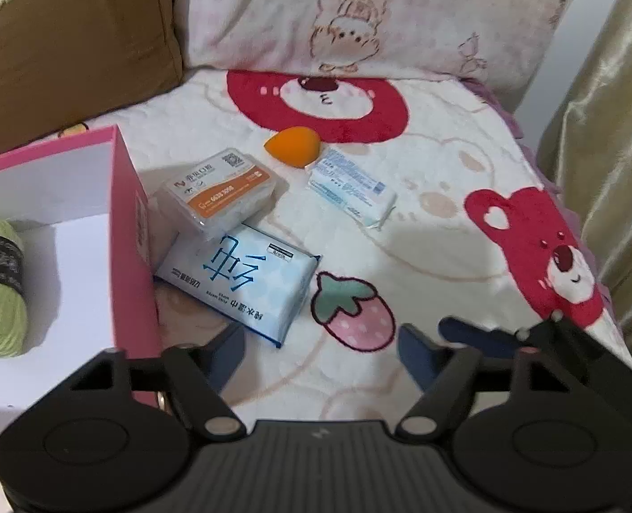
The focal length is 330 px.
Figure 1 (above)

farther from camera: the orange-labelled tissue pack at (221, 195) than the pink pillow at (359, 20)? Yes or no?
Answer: no
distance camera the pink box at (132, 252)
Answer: Maybe 0.193 m.
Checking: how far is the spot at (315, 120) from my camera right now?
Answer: About 0.357 m.
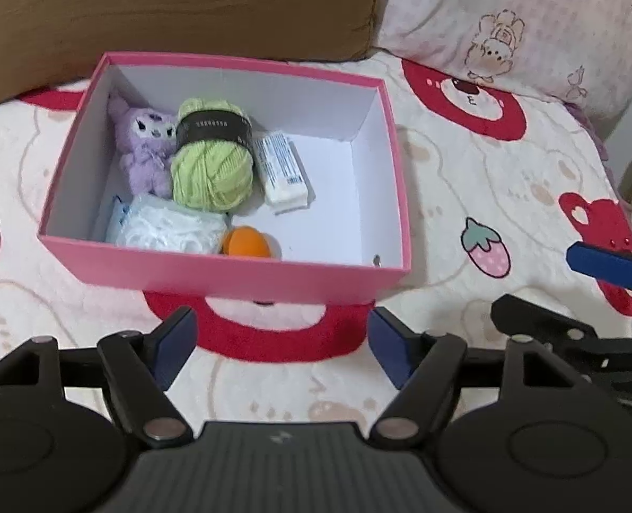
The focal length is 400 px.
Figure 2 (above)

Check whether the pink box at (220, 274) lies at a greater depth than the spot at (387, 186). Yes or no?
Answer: no
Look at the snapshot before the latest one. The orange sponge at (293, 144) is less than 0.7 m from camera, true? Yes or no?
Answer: yes
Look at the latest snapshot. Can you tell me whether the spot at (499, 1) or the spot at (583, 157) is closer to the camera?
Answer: That would be the spot at (499, 1).
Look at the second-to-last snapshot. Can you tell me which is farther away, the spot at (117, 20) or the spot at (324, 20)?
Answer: Looks like the spot at (324, 20).
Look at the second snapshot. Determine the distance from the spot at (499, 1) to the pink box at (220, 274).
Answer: About 0.551 m, straight-line.
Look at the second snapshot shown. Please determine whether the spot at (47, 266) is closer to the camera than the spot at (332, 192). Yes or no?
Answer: yes
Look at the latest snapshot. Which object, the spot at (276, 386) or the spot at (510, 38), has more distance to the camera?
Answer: I think the spot at (510, 38).
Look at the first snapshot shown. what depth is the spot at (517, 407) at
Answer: The spot at (517, 407) sits about 0.059 m away.
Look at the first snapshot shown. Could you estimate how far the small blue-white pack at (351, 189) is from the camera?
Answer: It's 0.312 m away.
